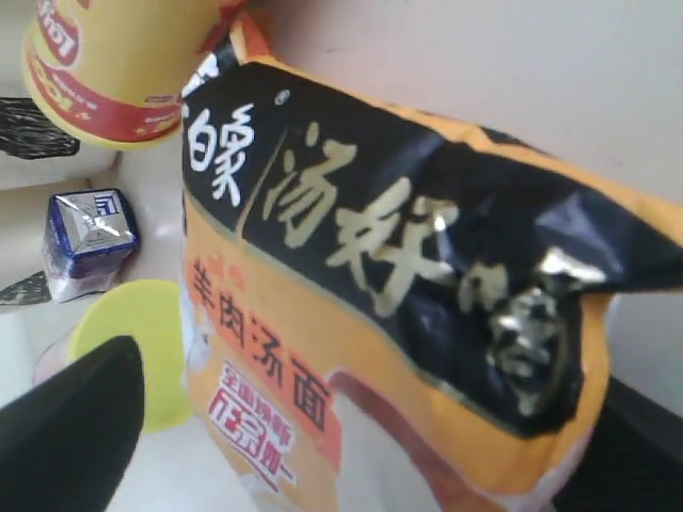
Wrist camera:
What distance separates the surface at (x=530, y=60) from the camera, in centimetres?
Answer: About 11.8 centimetres.
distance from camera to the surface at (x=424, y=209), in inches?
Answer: That's 3.5 inches.
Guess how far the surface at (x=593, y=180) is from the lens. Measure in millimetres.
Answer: Maybe 77 millimetres.
